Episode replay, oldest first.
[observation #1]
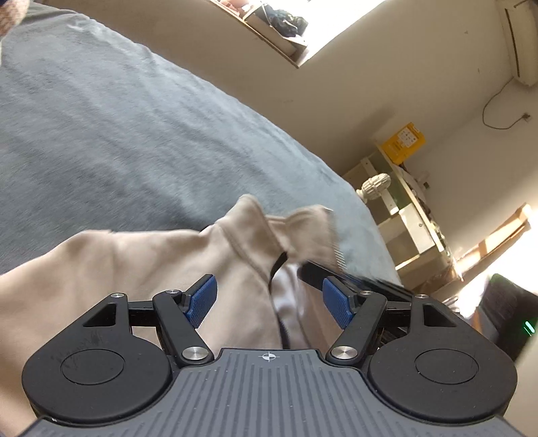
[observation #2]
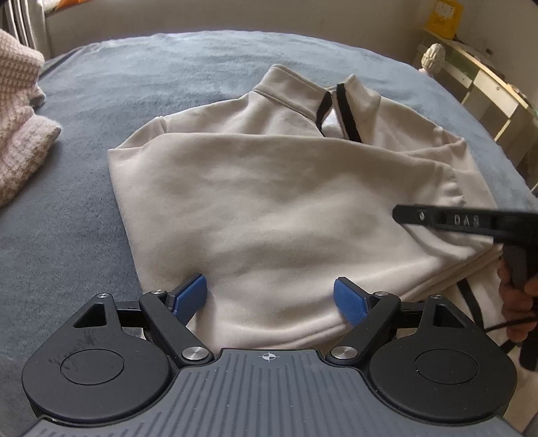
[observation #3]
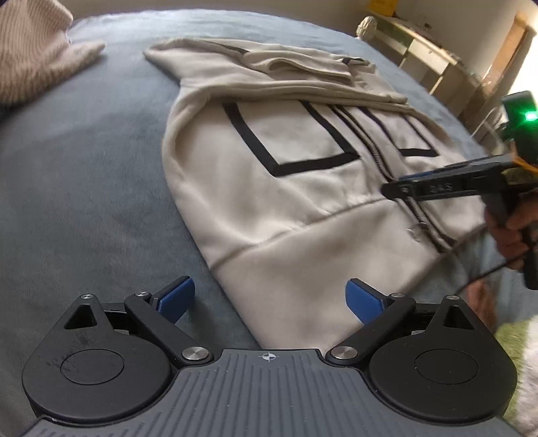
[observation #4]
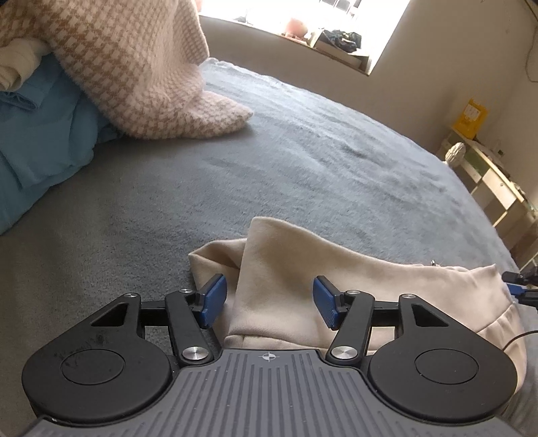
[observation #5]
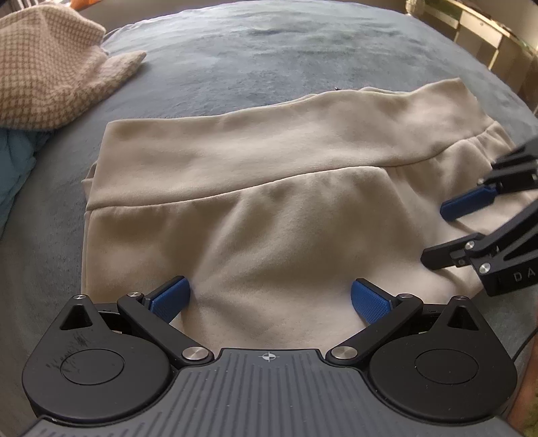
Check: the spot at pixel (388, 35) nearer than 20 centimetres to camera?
nope

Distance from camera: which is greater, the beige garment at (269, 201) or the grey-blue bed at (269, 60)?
the grey-blue bed

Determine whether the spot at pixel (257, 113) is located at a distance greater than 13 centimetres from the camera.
yep

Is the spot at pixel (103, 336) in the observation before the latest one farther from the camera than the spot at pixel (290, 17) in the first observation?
nope

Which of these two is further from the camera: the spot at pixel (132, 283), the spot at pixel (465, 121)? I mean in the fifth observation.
the spot at pixel (465, 121)

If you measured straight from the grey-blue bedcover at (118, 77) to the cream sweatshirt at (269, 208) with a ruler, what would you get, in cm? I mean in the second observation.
35.9 centimetres

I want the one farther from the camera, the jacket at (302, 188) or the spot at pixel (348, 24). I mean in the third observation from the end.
the spot at pixel (348, 24)

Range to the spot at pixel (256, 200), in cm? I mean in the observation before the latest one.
26.4 centimetres

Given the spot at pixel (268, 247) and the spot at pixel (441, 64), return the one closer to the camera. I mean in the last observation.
the spot at pixel (268, 247)

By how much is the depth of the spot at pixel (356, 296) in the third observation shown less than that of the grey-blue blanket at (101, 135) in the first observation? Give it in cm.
9.8 centimetres

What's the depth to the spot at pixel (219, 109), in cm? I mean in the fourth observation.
34.7 centimetres

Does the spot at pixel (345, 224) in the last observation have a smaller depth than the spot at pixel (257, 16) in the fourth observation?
yep

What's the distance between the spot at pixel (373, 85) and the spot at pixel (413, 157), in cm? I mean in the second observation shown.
24.9 centimetres

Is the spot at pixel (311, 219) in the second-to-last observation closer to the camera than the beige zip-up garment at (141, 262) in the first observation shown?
nope

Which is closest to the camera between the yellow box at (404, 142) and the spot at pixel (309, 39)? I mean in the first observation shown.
the spot at pixel (309, 39)

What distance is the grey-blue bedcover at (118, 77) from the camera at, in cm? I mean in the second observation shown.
30.9 centimetres

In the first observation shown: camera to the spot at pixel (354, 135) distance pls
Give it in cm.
148.4 centimetres

